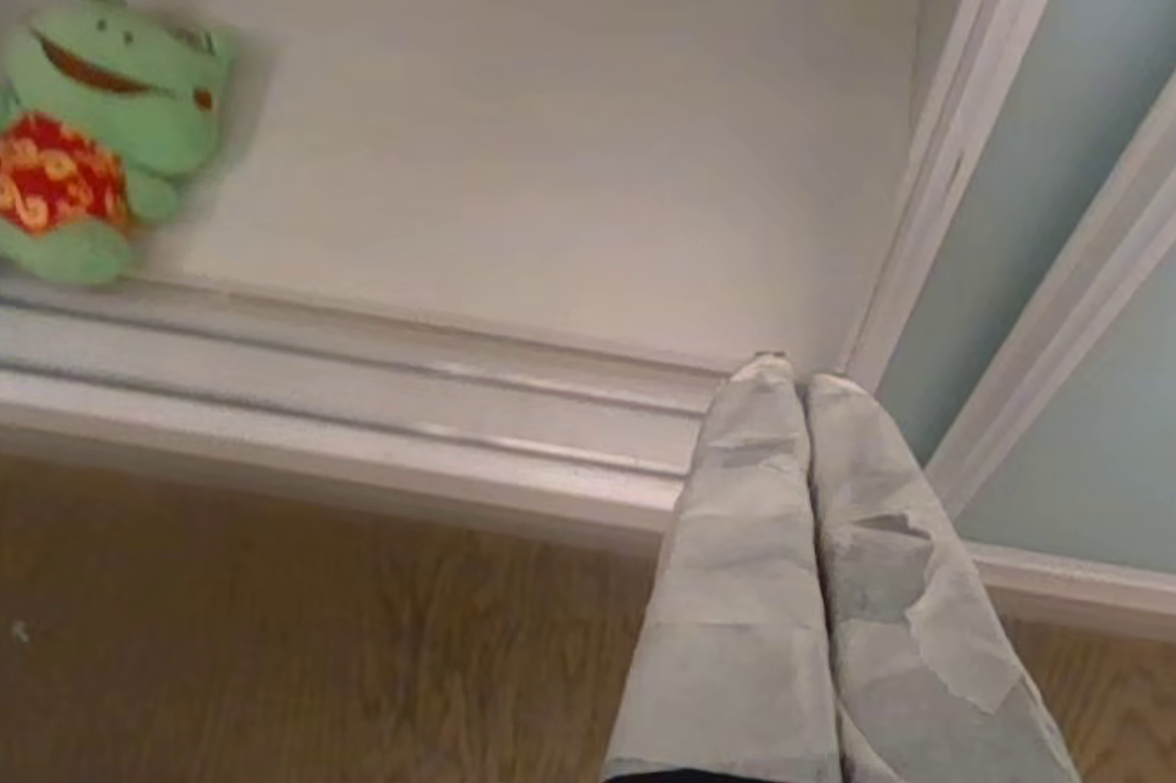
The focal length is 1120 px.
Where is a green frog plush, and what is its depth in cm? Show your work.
Position in the image: (100, 114)
Edge pixels: (4, 255), (161, 20)
Span in pixels = sqrt((161 - 4)**2 + (255 - 20)**2) = 283 px
Actual span ~ 17.3 cm
Depth = focal length * actual span / span in pixels = 1120 * 17.3 / 283 = 68.5 cm
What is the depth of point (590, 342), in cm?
73.0
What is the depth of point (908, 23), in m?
0.824
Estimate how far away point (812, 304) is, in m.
0.748
